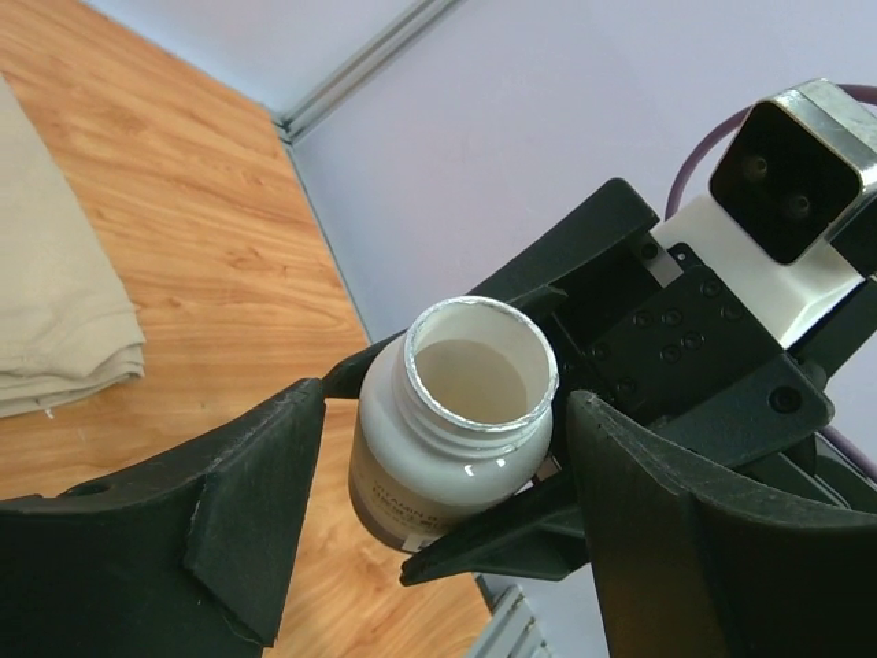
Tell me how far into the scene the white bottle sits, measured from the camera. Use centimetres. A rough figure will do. 11 cm
